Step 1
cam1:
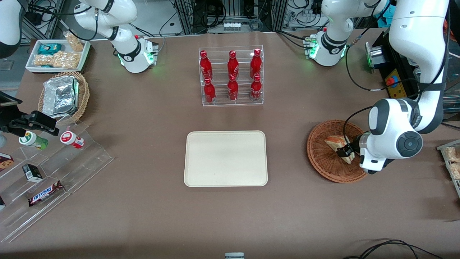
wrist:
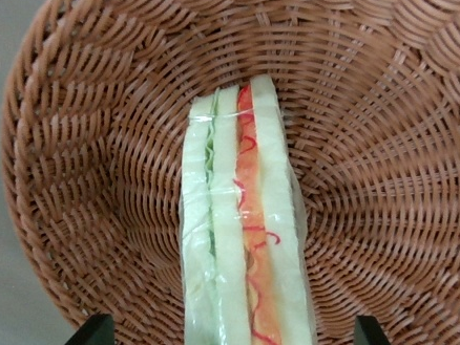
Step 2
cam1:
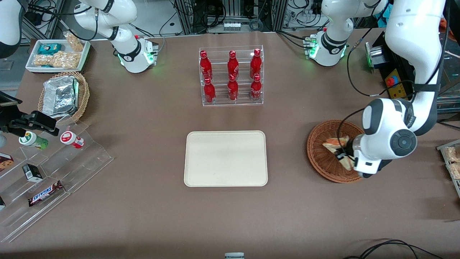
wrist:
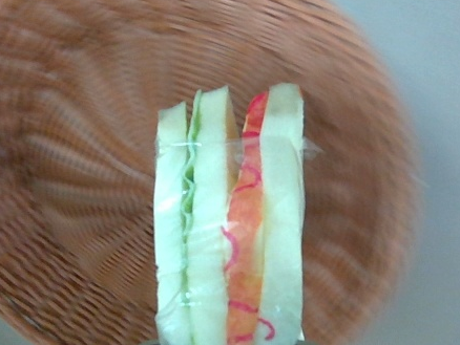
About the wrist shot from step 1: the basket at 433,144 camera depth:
8.3 in
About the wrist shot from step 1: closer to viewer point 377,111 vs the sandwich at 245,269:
The sandwich at 245,269
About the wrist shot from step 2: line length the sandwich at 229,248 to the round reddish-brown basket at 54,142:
8.7 in
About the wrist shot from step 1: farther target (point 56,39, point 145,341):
Point 145,341
